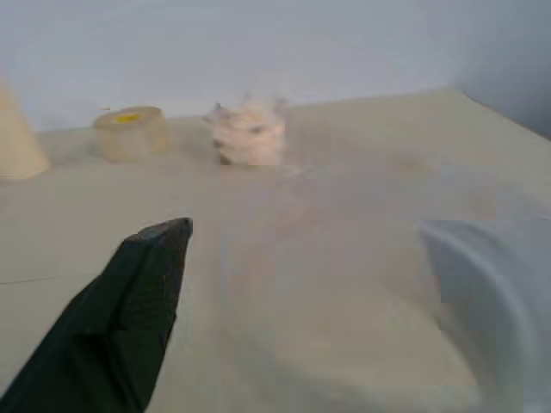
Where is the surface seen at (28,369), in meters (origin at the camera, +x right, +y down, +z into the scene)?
(-0.041, 0.027, 0.056)

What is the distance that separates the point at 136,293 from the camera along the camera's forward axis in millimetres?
66

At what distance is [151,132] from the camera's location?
51.9 centimetres

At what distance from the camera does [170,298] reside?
8.0 centimetres

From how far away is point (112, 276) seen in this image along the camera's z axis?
0.219 feet

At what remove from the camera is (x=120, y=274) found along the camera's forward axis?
6.7 cm

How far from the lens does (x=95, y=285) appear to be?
0.065 m

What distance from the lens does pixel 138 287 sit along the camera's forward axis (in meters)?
0.066

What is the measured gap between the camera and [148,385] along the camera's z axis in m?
0.070

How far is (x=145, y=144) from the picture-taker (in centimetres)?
52.0
